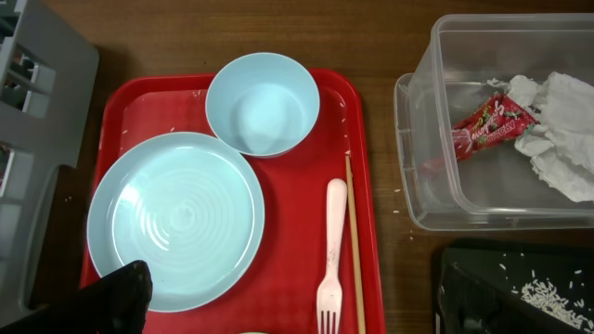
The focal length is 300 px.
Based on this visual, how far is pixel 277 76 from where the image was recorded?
349 millimetres

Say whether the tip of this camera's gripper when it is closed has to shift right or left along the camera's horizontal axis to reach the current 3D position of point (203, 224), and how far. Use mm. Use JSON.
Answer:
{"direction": "left", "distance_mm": 97}

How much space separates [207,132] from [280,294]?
0.654 ft

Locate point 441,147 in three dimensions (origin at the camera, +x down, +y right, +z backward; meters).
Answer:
(-0.016, 0.123, -0.250)

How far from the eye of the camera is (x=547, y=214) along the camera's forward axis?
22.9 centimetres

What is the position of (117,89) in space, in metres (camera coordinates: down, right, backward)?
(-0.092, -0.211, -0.357)

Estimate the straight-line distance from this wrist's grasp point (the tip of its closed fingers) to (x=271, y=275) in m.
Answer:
0.233

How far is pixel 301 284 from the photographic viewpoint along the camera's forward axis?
310 mm

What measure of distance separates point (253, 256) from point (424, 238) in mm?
183

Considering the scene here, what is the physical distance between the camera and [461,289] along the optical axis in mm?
83

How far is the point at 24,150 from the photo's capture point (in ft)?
0.953

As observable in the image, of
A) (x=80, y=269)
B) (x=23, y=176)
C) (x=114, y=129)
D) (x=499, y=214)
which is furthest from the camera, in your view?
(x=114, y=129)

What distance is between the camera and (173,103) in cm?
36.6

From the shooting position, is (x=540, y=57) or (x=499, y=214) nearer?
(x=499, y=214)

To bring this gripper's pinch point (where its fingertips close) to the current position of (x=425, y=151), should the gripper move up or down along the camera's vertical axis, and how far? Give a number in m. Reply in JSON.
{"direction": "up", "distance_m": 0.049}

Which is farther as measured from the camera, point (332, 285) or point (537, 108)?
point (537, 108)

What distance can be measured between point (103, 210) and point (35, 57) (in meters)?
0.166

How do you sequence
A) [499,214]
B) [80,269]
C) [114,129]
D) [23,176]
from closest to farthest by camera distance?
[499,214], [23,176], [80,269], [114,129]

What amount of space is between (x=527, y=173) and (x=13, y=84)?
538mm

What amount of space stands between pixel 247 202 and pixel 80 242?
7.40 inches

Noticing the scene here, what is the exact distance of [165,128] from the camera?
35.8cm

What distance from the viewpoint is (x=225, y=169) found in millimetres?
332

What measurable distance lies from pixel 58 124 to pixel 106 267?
16.4cm

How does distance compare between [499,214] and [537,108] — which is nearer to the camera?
[499,214]

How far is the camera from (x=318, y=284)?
0.310 m

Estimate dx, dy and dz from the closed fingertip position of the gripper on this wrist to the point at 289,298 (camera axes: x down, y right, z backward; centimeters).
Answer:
(10.0, -0.5, -21.2)

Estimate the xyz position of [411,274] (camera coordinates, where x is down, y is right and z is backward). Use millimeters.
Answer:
(113, 123, -315)
